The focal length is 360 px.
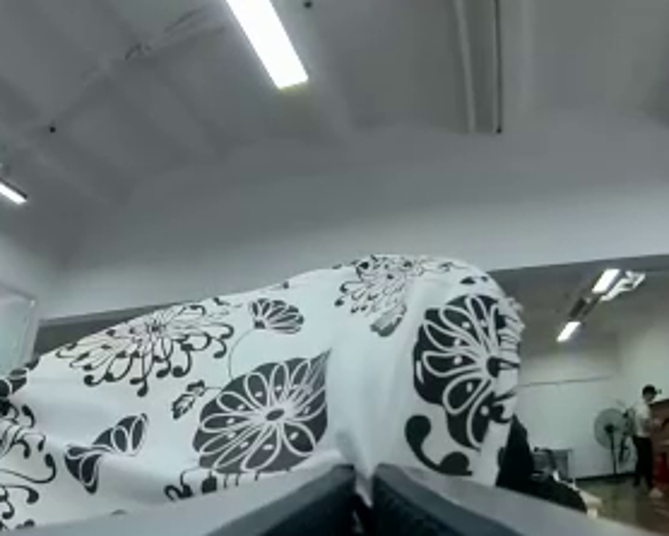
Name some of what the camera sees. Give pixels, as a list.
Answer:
- cushion (237, 395)

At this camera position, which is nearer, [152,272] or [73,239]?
[152,272]

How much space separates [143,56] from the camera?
2.283 meters

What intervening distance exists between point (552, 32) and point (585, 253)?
1.405 meters

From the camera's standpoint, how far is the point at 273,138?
297.0 centimetres

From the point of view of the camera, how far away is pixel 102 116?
2.748m

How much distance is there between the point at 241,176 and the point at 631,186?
2.933 metres

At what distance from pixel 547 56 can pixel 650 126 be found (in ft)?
3.172

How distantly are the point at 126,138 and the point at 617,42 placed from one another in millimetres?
3853

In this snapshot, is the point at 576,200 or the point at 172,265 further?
the point at 172,265

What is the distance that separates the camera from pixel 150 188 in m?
3.445

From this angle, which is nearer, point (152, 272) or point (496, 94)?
point (496, 94)

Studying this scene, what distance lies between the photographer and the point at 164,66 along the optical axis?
93.23 inches

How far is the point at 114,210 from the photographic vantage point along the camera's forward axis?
354.3cm

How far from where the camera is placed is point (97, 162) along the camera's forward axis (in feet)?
10.601

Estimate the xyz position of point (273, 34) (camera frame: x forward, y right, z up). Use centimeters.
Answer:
(161.4, -30.8, 113.2)

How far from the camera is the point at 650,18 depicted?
154.4 centimetres

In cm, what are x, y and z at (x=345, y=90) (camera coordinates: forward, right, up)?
(251.3, 6.6, 129.2)
